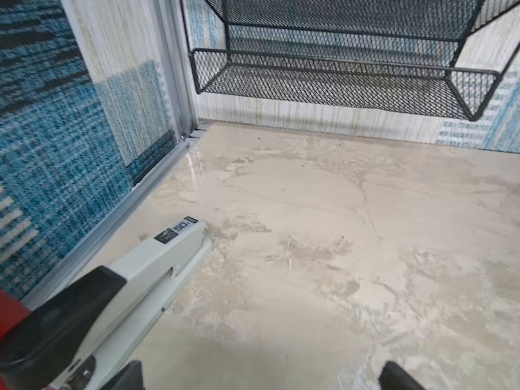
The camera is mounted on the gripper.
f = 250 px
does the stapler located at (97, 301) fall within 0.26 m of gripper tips yes
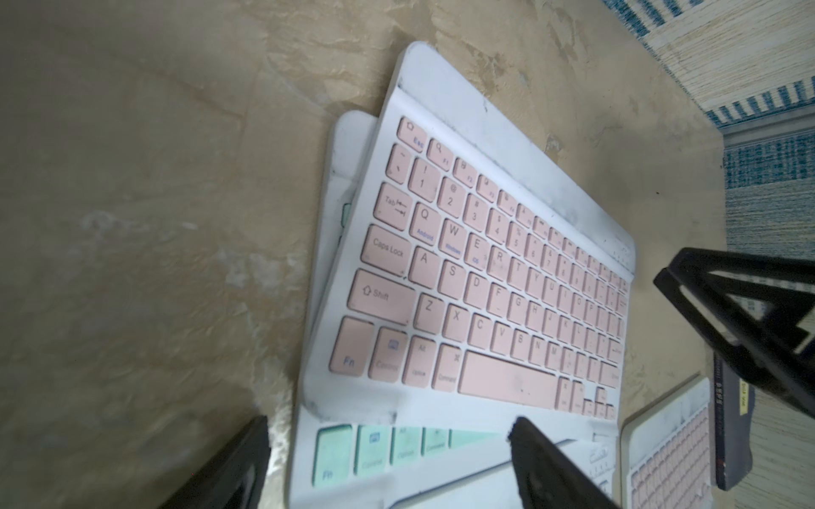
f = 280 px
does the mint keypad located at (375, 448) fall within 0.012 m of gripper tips no
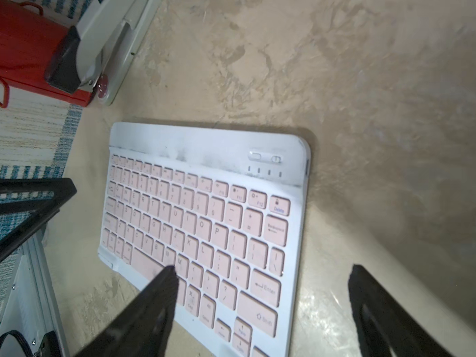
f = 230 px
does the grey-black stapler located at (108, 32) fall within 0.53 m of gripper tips yes
